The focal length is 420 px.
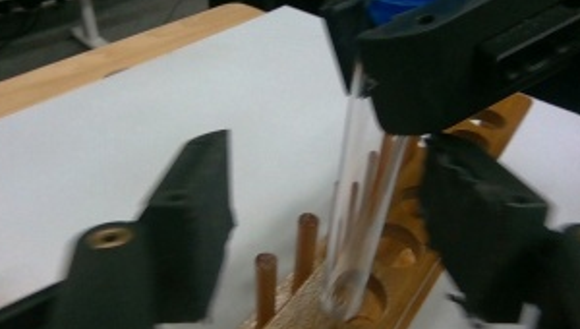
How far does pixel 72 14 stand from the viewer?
1.950m

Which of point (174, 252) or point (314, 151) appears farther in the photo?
point (314, 151)

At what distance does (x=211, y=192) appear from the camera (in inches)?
3.37

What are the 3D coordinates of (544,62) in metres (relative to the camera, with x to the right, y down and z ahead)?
(0.049, -0.020, 0.080)

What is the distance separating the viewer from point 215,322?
232mm

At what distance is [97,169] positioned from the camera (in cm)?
31.3

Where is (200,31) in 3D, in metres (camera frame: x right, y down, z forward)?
(-0.118, -0.174, 0.545)

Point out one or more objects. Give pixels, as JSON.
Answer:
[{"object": "clear glass tube", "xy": [356, 208]}]

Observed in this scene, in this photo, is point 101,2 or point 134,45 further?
point 101,2

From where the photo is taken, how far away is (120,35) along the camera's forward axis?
182.5cm

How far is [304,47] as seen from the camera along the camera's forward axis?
0.487 m

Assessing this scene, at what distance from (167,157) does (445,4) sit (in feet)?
0.936

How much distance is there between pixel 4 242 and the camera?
26.0cm

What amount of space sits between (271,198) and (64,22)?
200.6cm

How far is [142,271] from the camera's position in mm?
61

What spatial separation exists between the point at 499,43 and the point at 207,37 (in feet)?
1.650

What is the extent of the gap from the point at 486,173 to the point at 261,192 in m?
0.237

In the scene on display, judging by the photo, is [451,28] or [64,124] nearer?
[451,28]
